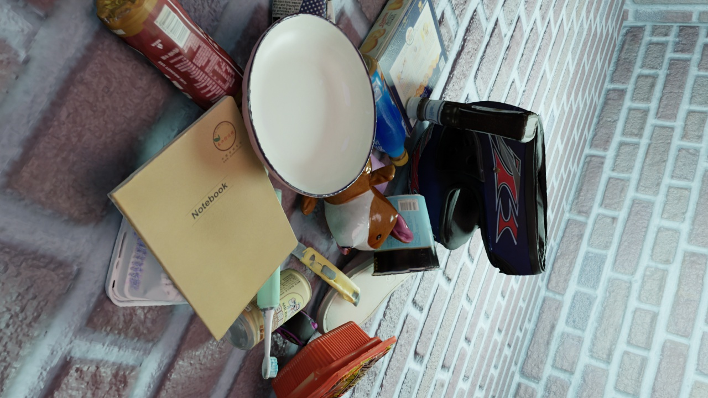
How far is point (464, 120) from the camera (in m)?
0.751
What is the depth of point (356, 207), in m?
0.628
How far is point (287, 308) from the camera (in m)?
0.614
